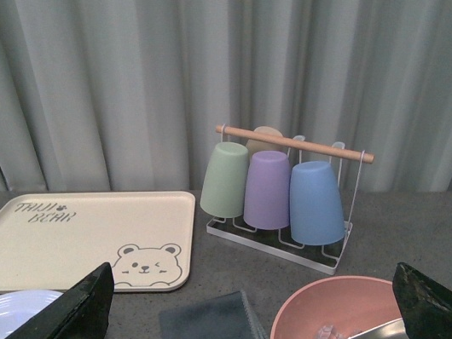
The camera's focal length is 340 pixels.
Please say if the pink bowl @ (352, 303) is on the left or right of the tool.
right
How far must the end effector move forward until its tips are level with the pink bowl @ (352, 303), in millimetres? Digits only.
199
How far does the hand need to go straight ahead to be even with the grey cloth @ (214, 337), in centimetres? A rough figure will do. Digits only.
20
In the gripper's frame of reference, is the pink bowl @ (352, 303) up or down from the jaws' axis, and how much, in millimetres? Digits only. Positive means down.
234
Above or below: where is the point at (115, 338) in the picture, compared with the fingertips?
below
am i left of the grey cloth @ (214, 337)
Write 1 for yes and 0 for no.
0
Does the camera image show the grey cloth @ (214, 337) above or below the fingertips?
below
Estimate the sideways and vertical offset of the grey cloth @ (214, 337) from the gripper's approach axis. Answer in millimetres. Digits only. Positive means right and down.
-13, 295
